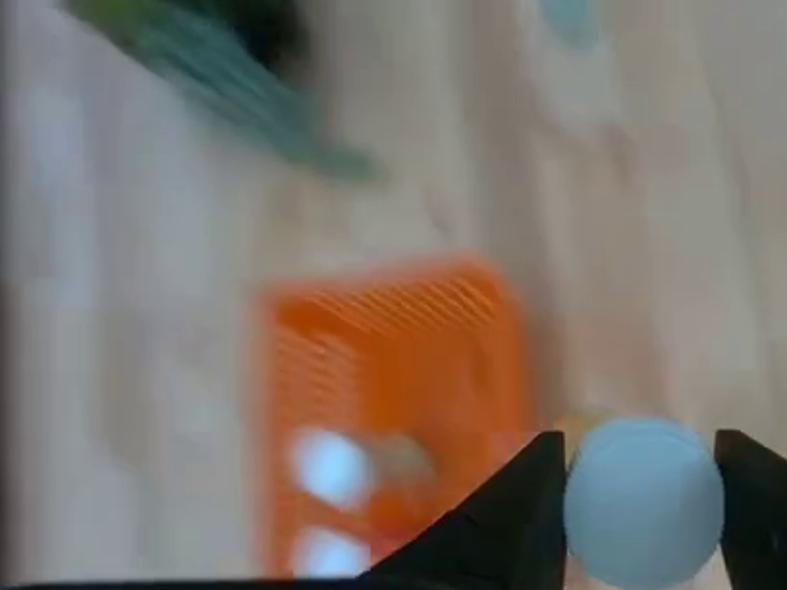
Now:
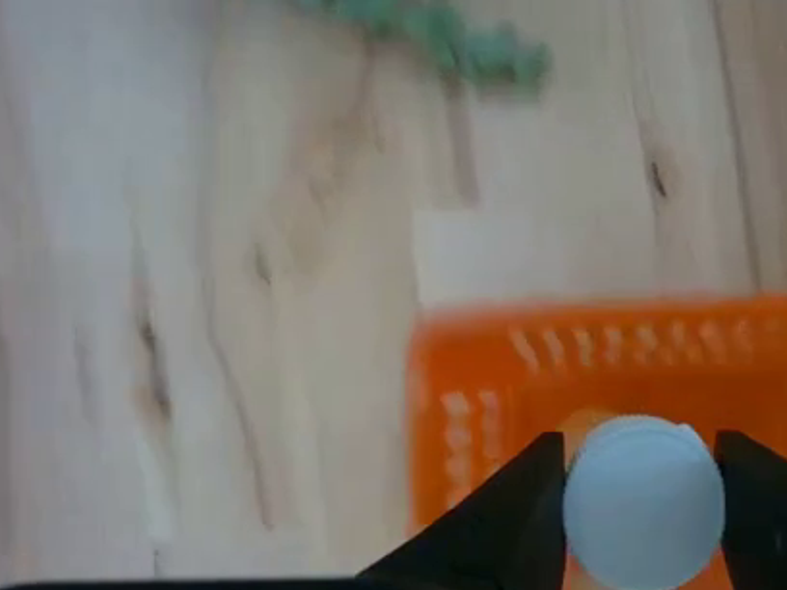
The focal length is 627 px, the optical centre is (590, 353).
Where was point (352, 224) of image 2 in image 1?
[293, 262]
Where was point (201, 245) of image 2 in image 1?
[224, 280]
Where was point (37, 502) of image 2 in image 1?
[149, 417]
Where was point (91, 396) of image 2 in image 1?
[174, 361]
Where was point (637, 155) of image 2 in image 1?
[433, 210]
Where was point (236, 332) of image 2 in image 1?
[238, 324]
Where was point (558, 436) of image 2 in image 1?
on the gripper
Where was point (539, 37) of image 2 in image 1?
[384, 151]
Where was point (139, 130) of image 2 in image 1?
[199, 223]
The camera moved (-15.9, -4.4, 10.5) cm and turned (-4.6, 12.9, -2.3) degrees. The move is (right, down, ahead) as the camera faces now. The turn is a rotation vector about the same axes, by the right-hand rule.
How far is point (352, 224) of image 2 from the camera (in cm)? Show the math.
Same point in image 1: (293, 262)
Lens distortion: small
With the camera's turn undone = (293, 262) rotated by (4.6, -12.9, 2.3) degrees = (94, 175)
Disparity in x = 94 - 352 = -258 px
Pixels from centre = 94 - 590 = -496 px
Depth = (focal length * move right - pixels from centre * move ahead) / disparity = (627 * (-15.9) - (-496) * 10.5) / (-258) = (-9969.3 - (-5208)) / (-258) = -4761.3 / (-258) = 18.5 cm
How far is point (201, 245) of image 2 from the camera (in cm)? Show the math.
Same point in image 1: (224, 280)
Lens distortion: small
With the camera's turn undone = (224, 280) rotated by (4.6, -12.9, 2.3) degrees = (-1, 189)
Disparity in x = -1 - 201 = -202 px
Pixels from centre = -1 - 590 = -591 px
Depth = (focal length * move right - pixels from centre * move ahead) / disparity = (627 * (-15.9) - (-591) * 10.5) / (-202) = (-9969.3 - (-6205.5)) / (-202) = -3763.8 / (-202) = 18.6 cm
